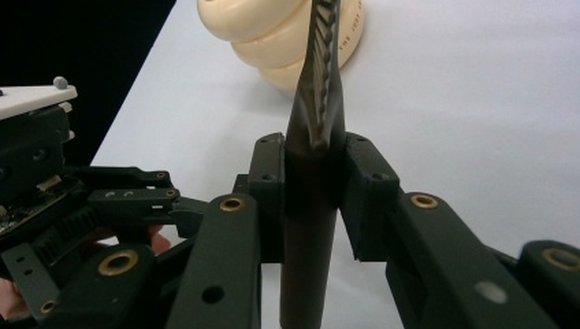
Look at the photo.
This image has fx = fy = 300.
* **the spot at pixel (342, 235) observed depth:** 19 centimeters.
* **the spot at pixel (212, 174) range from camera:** 29 centimeters.
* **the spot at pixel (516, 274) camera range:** 6 centimeters.
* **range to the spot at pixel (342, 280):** 18 centimeters.
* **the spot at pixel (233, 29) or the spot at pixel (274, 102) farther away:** The spot at pixel (274, 102).
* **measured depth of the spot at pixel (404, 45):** 22 centimeters.
